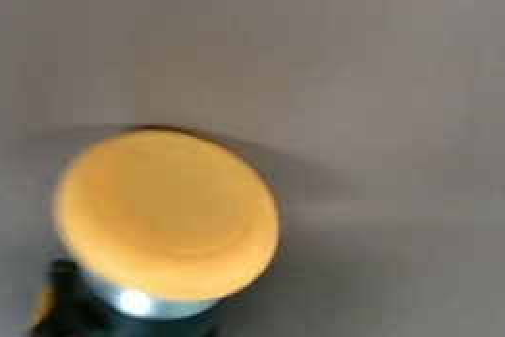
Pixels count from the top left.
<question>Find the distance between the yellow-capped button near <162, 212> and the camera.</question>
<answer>roughly 5.0 in</answer>
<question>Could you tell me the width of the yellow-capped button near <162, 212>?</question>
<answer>roughly 1.5 in</answer>
